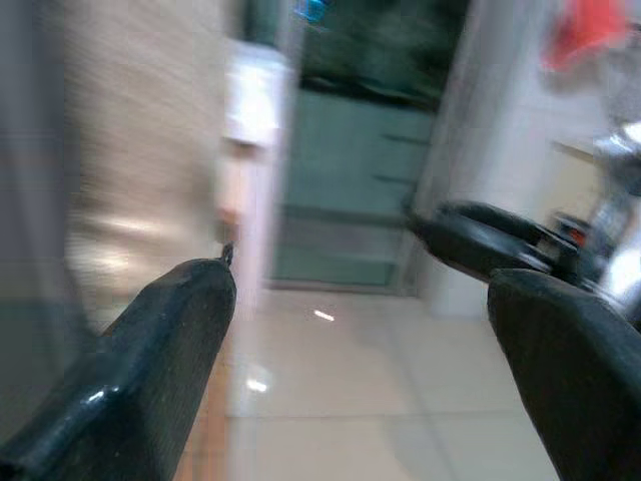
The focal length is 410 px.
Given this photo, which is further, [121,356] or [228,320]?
[228,320]

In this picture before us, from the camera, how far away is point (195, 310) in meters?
0.07

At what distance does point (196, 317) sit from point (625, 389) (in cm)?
7.0

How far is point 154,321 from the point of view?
0.215 ft

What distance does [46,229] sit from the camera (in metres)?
0.14

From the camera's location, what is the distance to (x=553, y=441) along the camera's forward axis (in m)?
0.07

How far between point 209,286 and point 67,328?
121mm

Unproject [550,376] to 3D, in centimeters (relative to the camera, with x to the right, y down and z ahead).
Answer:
(4.2, 2.5, 7.5)

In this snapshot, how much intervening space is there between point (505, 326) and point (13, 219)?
0.16 m

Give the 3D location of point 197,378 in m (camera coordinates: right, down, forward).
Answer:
(-0.024, 0.026, 0.077)

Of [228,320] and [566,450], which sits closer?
[566,450]

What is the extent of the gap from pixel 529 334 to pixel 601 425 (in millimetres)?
21

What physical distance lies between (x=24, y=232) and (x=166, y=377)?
119mm

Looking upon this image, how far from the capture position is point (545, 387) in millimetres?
77

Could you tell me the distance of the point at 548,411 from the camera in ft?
0.25

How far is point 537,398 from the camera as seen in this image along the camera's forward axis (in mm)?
79

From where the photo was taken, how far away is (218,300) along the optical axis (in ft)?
0.29

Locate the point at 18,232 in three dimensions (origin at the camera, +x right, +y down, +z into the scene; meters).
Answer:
(-0.111, -0.003, 0.145)

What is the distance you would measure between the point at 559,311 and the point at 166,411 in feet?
0.23

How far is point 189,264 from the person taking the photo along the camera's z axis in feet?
0.30
